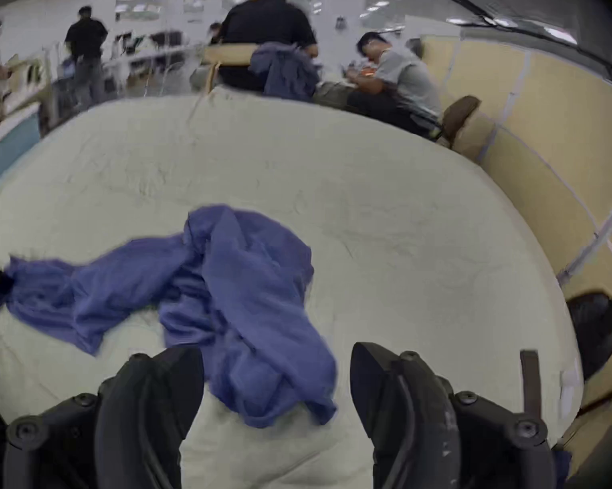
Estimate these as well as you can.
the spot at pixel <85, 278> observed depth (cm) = 19
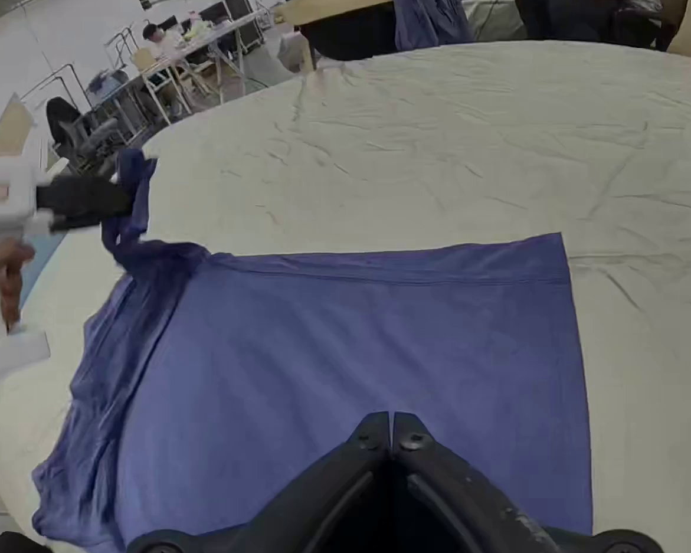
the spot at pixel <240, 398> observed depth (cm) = 27
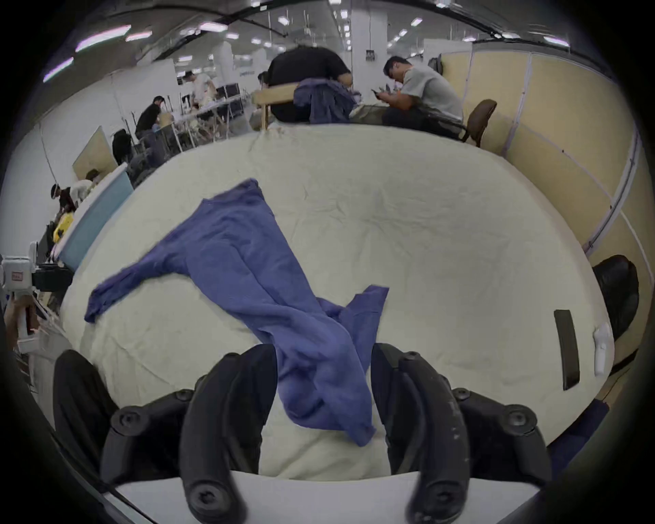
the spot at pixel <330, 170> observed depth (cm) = 47
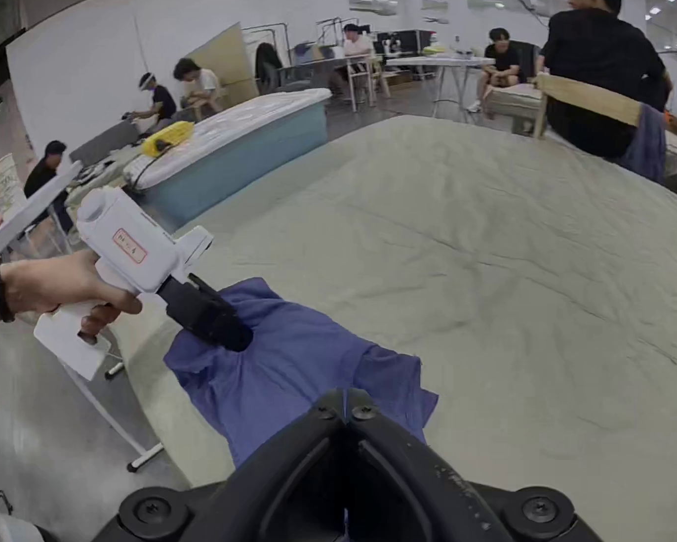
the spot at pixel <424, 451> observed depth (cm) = 7
